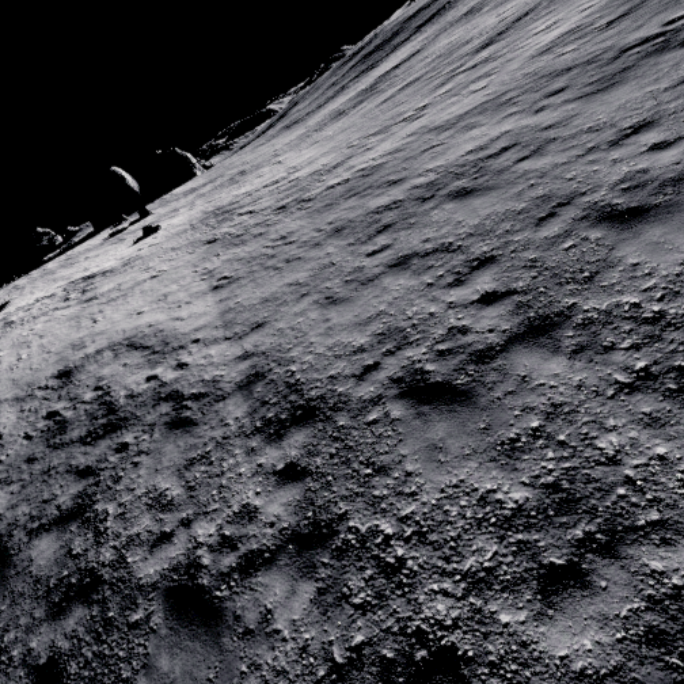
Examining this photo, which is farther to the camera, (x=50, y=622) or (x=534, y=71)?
(x=534, y=71)

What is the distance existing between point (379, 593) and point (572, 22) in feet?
66.5

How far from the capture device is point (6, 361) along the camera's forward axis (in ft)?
61.9

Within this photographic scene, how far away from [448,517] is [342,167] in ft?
56.5

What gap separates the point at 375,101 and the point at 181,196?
1460 inches

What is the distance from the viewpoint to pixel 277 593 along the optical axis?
5449 millimetres

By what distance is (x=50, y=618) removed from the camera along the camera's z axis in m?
7.36

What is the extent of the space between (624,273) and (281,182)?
21.9m

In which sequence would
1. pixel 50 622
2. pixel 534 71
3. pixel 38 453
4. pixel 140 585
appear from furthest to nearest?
pixel 534 71 > pixel 38 453 > pixel 50 622 > pixel 140 585

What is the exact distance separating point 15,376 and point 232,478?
13.9 metres

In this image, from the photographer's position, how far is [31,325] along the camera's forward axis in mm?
22616

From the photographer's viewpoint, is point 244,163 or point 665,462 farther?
point 244,163

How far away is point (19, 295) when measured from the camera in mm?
38194

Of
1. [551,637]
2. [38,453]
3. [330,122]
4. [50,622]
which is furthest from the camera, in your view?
[330,122]

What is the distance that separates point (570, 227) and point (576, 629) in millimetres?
5681

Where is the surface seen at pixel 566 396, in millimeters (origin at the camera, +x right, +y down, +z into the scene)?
(2603, 622, 4885)

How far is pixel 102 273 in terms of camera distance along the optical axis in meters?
27.6

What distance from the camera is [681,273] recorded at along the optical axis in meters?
5.02

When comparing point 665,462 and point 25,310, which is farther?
point 25,310

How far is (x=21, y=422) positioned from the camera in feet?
45.0

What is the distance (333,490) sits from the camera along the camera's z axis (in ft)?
19.8

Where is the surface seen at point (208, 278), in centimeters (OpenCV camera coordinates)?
(-484, -238, 1621)

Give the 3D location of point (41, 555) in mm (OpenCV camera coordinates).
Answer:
(-5378, 3803, 8635)
